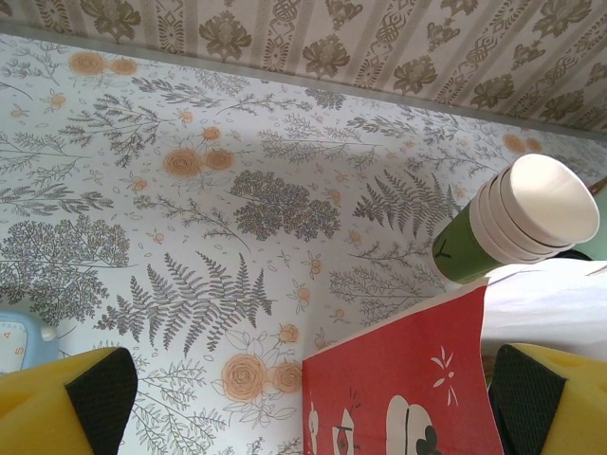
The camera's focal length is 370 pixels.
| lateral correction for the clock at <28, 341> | Left. |
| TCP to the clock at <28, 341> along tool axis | 132mm. |
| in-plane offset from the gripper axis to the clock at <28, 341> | 204mm to the left / 118mm down. |
